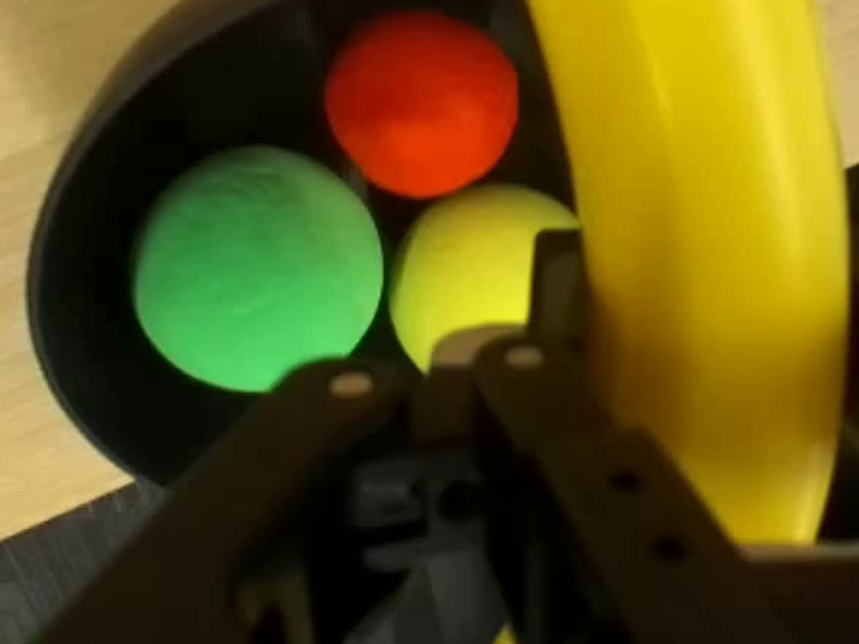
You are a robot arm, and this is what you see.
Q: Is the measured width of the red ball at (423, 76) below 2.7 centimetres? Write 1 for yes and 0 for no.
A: 0
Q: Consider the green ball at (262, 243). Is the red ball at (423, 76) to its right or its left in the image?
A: right
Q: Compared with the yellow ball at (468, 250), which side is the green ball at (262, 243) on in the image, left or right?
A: left
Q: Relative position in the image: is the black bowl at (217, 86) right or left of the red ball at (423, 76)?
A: left
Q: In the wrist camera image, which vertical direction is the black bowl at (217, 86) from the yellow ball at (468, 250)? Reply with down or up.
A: up
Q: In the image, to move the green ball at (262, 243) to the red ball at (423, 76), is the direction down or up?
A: up
